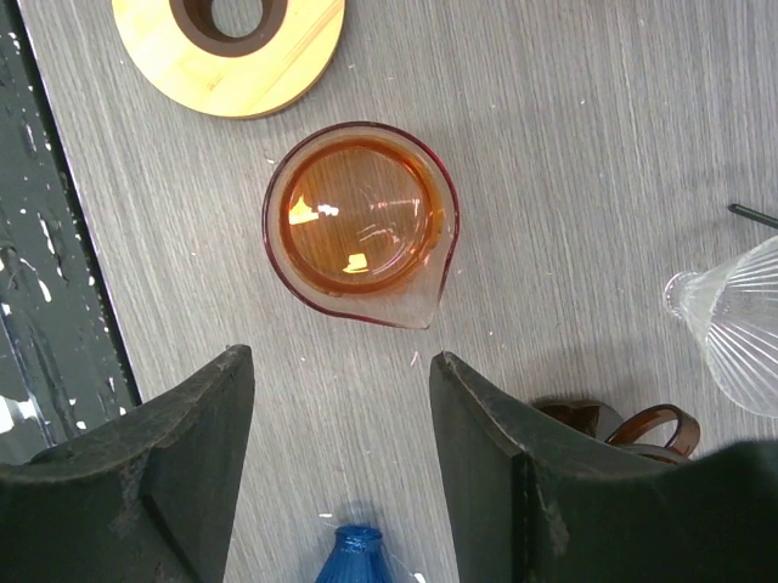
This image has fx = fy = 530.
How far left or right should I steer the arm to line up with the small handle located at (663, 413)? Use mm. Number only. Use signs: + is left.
-175
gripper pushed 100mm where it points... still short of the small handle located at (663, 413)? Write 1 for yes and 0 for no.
0
